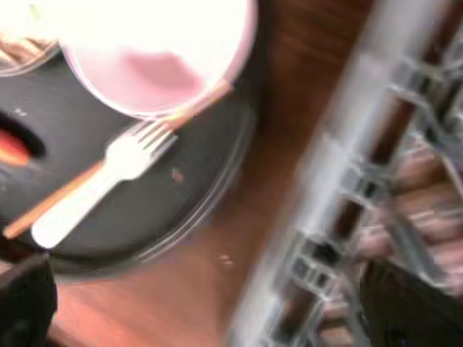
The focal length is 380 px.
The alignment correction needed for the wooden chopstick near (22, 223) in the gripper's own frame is 16 centimetres to the left and 13 centimetres down.
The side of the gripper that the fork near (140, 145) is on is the left.
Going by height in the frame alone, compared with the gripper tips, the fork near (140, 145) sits higher.
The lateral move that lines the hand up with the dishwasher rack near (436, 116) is 13 centimetres to the right.
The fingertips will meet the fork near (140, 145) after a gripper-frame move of 5 centimetres to the left, 4 centimetres down and 17 centimetres forward.
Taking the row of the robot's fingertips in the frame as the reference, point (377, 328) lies below it.
